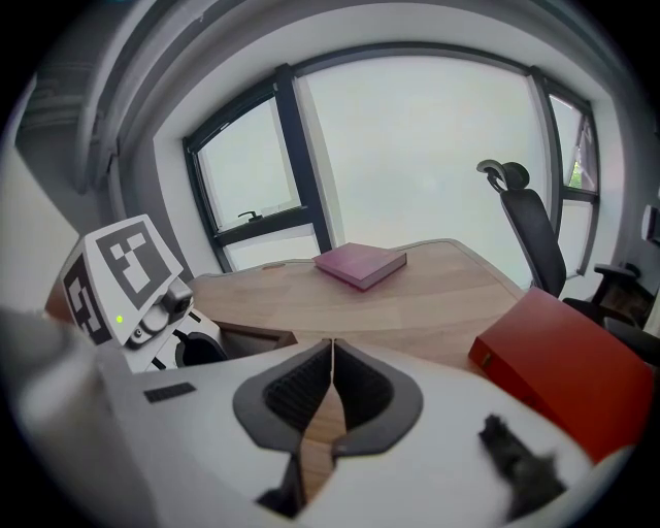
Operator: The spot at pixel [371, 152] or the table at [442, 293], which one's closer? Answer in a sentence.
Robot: That would be the table at [442, 293].
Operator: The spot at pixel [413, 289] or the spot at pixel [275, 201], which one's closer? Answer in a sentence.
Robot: That would be the spot at pixel [413, 289].
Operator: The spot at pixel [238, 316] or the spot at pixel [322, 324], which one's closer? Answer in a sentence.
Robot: That would be the spot at pixel [322, 324].
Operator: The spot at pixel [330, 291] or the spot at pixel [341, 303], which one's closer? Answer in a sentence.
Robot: That would be the spot at pixel [341, 303].
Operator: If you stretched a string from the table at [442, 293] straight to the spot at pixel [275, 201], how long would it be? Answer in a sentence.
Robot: That's roughly 99 centimetres.
